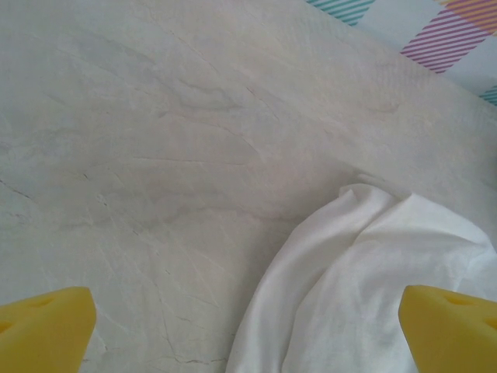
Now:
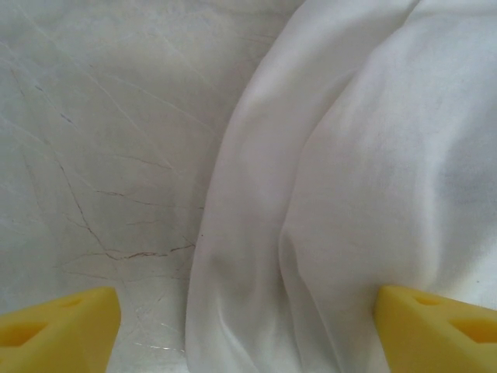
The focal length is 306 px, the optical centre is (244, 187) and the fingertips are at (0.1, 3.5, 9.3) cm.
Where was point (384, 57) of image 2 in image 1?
[336, 265]
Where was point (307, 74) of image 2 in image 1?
[299, 264]
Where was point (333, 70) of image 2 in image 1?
[313, 263]
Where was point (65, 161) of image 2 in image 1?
[163, 296]
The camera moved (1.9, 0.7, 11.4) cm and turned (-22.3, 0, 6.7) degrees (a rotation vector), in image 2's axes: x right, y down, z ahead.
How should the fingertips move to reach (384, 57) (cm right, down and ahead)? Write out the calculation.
Same point in image 1: (336, 265)
Lens distortion: small
Without the rotation = (336, 265) rotated by (22.3, 0, -6.7) degrees = (336, 133)
Parallax in y = 133 - 57 = 76 px
Pixels from centre = 133 - 187 = -54 px
Depth = (focal length * move down - pixels from centre * move ahead) / parallax = (306 * 0.7 - (-54) * 11.4) / 76 = (214.2 - (-615.6)) / 76 = 829.8 / 76 = 10.9 cm
Right of the camera = (x - centre x) * depth / focal length = (384 - 244) * 10.9 / 306 = 5.0 cm
Down from the camera = (y - centre y) * depth / focal length = (57 - 187) * 10.9 / 306 = -4.6 cm
From the fingertips = (right, down, depth) - fingertips = (5.0, -4.6, 10.9) - (0.1, 3.5, 9.3) = (4.9, -8.1, 1.6) cm
Would closing now pinch that exact spot? no
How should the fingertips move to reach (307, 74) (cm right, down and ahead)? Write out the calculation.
Same point in image 1: (299, 264)
Lens distortion: small
Without the rotation = (299, 264) rotated by (22.3, 0, -6.7) degrees = (300, 136)
Parallax in y = 136 - 74 = 62 px
Pixels from centre = 136 - 187 = -51 px
Depth = (focal length * move down - pixels from centre * move ahead) / parallax = (306 * 0.7 - (-51) * 11.4) / 62 = (214.2 - (-581.4)) / 62 = 795.6 / 62 = 12.8 cm
Right of the camera = (x - centre x) * depth / focal length = (307 - 244) * 12.8 / 306 = 2.6 cm
Down from the camera = (y - centre y) * depth / focal length = (74 - 187) * 12.8 / 306 = -4.7 cm
From the fingertips = (right, down, depth) - fingertips = (2.6, -4.7, 12.8) - (0.1, 3.5, 9.3) = (2.5, -8.2, 3.5) cm
Would closing now pinch that exact spot? no
